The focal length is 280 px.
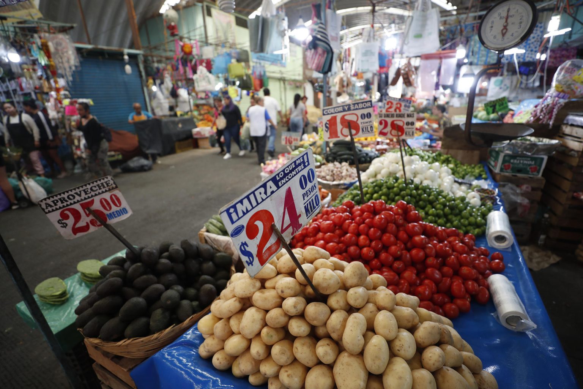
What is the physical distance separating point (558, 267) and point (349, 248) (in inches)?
137

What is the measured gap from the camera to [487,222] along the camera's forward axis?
259cm

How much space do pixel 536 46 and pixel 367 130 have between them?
400 inches

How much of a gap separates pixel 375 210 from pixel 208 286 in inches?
49.5

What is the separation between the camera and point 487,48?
7.48ft

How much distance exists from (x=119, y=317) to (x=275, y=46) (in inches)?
233

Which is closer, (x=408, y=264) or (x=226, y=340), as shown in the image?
(x=226, y=340)

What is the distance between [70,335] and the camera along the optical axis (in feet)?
6.25

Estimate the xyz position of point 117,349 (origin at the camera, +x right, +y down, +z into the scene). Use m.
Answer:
(-0.95, 0.85, 1.54)

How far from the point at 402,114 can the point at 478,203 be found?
1218mm

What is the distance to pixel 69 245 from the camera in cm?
430

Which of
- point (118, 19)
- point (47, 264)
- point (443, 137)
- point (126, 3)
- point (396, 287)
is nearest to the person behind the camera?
point (396, 287)

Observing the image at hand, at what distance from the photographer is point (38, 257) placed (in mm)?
3975

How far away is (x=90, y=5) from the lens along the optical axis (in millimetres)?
12398

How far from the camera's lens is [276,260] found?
1.43 metres

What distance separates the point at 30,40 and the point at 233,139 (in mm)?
5625

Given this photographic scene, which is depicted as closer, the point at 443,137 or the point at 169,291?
the point at 169,291

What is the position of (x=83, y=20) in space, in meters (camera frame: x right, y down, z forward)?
(-7.15, -5.96, 9.66)

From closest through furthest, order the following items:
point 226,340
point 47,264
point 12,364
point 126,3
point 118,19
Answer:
point 226,340, point 12,364, point 47,264, point 126,3, point 118,19

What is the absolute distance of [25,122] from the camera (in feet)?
22.2

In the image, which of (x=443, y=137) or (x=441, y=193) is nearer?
(x=441, y=193)

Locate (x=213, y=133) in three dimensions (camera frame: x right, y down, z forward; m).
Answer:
(-3.33, -2.62, 12.08)

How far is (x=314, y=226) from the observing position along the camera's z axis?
6.89 ft
